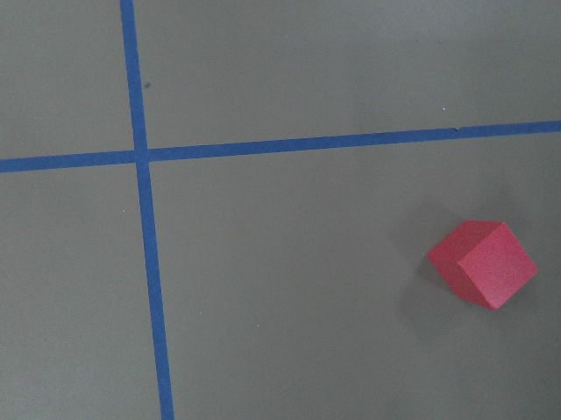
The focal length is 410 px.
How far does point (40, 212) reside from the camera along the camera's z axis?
1.024 ft

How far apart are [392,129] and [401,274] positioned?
0.126 metres

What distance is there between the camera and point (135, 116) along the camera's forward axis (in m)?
0.320

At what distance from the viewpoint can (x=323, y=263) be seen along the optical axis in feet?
1.128

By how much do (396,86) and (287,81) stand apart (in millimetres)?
95

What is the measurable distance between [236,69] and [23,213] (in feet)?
0.655

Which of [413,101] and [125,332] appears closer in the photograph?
[125,332]

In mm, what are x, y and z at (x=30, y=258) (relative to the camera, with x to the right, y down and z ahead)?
(-192, 36, 312)

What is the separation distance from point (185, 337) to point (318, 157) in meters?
0.183

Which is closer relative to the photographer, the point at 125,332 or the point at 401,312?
the point at 125,332

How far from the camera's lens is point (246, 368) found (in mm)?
337

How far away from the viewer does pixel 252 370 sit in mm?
337

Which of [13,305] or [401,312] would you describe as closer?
[13,305]

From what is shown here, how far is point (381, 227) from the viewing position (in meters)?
0.350

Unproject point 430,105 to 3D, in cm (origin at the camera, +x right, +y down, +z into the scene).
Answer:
(13.1, -9.3, 35.4)

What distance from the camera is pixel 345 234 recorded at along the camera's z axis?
1.135ft

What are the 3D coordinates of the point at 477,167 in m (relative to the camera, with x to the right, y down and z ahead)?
(0.175, -0.039, 0.361)

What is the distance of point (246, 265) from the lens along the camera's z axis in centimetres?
33.5

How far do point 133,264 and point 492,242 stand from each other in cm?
27.8

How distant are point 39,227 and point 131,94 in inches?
4.92

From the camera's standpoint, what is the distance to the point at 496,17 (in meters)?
0.361
